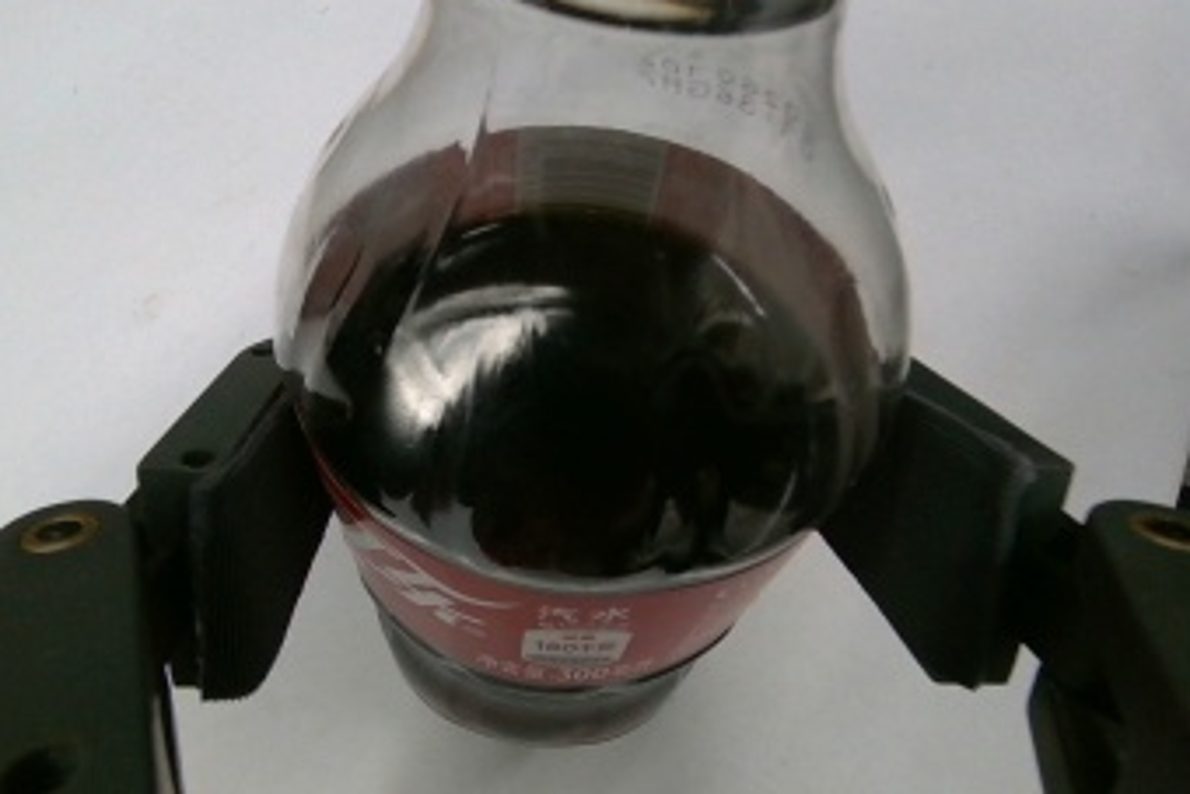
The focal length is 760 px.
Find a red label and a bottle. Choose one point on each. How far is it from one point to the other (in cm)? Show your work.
Red label: at (533, 634), depth ~ 7.9 cm
Bottle: at (589, 334), depth ~ 6.6 cm
Offset in the image plane ~ 3.1 cm
Depth offset = 7.9 - 6.6 = 1.3 cm
Total distance = sqrt(offset in the image plane**2 + depth offset**2) = sqrt(3.1**2 + 1.3**2) = 3.4 cm
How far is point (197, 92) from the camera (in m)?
0.295
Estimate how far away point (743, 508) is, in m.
0.071
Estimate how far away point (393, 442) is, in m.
0.071
